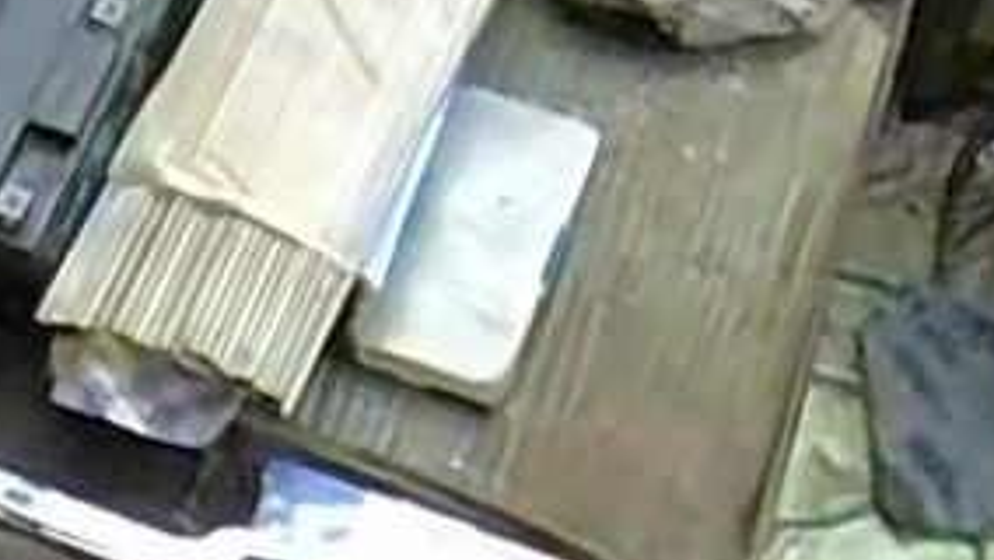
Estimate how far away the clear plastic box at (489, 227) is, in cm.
80.0
